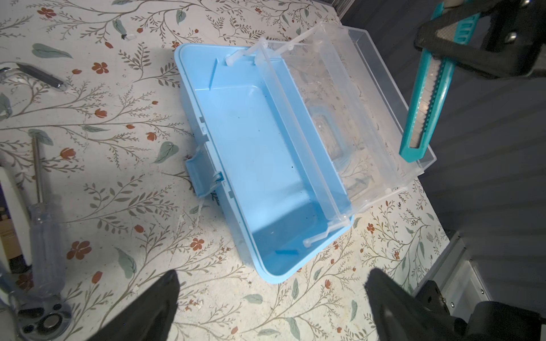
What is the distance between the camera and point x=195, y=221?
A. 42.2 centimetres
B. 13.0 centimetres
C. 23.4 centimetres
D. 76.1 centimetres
C
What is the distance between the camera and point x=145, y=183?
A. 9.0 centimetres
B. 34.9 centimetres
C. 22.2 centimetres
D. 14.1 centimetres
C
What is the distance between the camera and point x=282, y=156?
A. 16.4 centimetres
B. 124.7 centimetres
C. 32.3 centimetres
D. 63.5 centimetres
C
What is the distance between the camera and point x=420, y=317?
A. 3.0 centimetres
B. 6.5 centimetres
B
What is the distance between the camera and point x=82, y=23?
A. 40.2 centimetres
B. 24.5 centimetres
B
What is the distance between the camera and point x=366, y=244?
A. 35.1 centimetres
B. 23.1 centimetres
A
